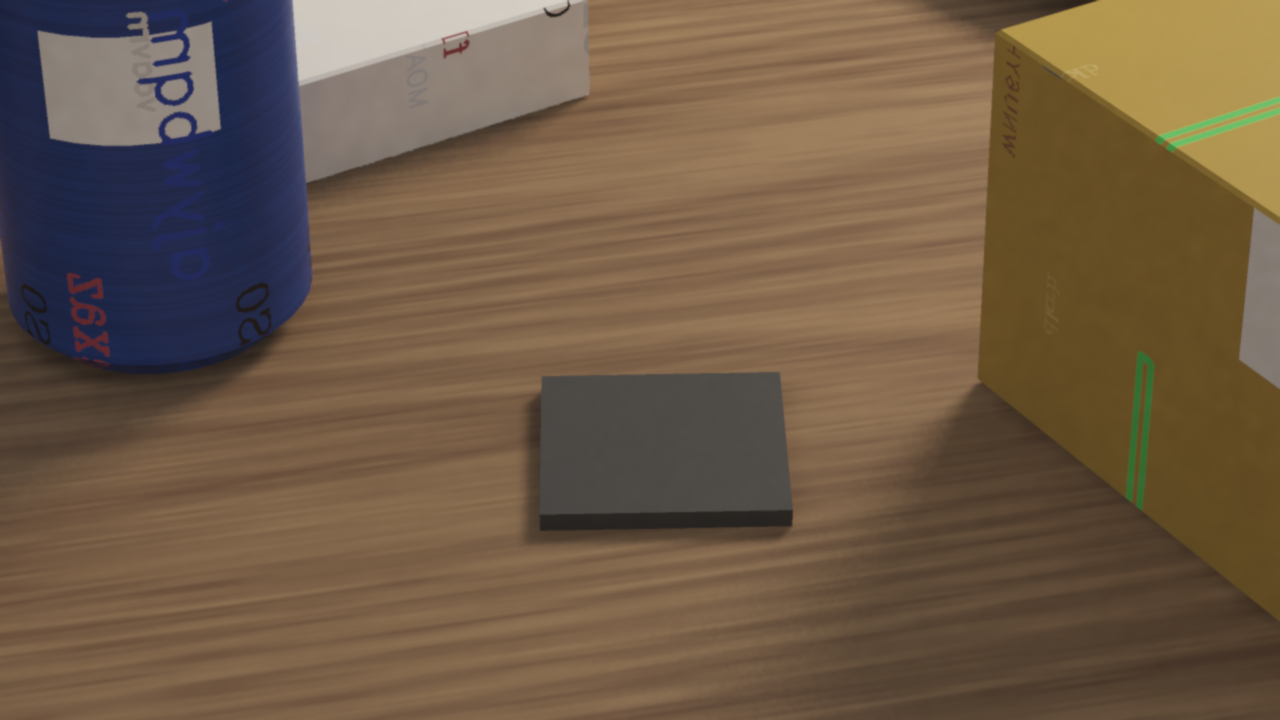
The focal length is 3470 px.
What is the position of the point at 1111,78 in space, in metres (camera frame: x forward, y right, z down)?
(0.633, 0.086, -0.051)

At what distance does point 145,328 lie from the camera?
0.685m

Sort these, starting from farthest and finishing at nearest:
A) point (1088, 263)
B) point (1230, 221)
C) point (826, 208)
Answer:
point (826, 208) → point (1088, 263) → point (1230, 221)

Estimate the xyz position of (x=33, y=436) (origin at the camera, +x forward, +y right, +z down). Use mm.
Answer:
(679, -119, 15)

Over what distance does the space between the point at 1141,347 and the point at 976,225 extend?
0.366 ft

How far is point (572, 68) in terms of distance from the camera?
0.787 m

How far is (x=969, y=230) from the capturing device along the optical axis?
0.742 m

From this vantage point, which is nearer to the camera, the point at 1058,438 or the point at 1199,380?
the point at 1199,380

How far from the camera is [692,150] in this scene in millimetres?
772

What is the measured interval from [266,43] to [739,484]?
0.125 meters

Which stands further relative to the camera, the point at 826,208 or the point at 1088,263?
the point at 826,208

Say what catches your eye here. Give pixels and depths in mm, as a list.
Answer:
- tile (663, 452): 666 mm

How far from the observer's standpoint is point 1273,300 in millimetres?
597

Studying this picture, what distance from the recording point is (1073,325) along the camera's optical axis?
0.655 metres

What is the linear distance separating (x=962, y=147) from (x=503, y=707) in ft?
0.721

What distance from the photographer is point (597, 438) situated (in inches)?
26.38

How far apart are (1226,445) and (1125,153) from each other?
0.182ft

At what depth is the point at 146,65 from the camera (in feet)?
2.145
